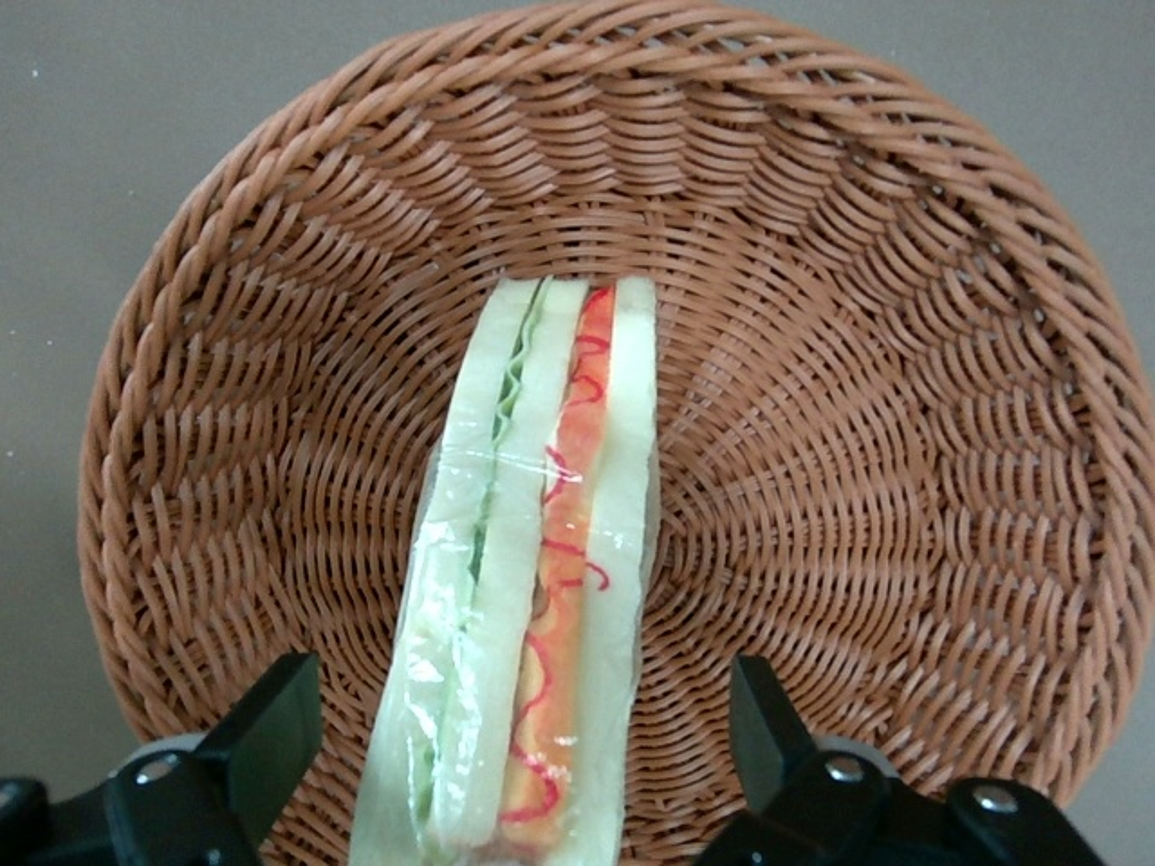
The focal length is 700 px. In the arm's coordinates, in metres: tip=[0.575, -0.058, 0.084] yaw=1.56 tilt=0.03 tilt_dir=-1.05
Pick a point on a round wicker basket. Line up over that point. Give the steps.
Round wicker basket: at (867, 359)
Going straight down, the gripper lands at: (530, 666)
Gap right in the picture ~ 0.099 m
Gap up in the picture ~ 0.066 m
Picture right, in the arm's axes = (cos(yaw), sin(yaw)) = (cos(1.56), sin(1.56)) = (0.011, 1.000)
Picture up, in the arm's axes = (-sin(yaw), cos(yaw)) = (-1.000, 0.011)
Move = gap right * picture right + gap up * picture up = 0.099 * (0.011, 1.000) + 0.066 * (-1.000, 0.011) = (-0.065, 0.100) m
Target = tip + move = (0.575, -0.058) + (-0.065, 0.100) = (0.510, 0.042) m
Distance to move = sqrt((-0.065)**2 + 0.100**2) = 0.119 m
Lined up already (within 0.02 m)? 0.119 >= 0.02, so no
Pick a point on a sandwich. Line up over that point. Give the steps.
Sandwich: at (535, 594)
Going straight down, the gripper lands at: (530, 666)
Gap right in the picture ~ 0.003 m
Gap up in the picture ~ 0.023 m
Picture right, in the arm's axes = (cos(yaw), sin(yaw)) = (cos(1.56), sin(1.56)) = (0.011, 1.000)
Picture up, in the arm's axes = (-sin(yaw), cos(yaw)) = (-1.000, 0.011)
Move = gap right * picture right + gap up * picture up = 0.003 * (0.011, 1.000) + 0.023 * (-1.000, 0.011) = (-0.023, 0.003) m
Target = tip + move = (0.575, -0.058) + (-0.023, 0.003) = (0.552, -0.055) m
Distance to move = sqrt((-0.023)**2 + 0.003**2) = 0.023 m
Lined up already (within 0.02 m)? 0.023 >= 0.02, so no
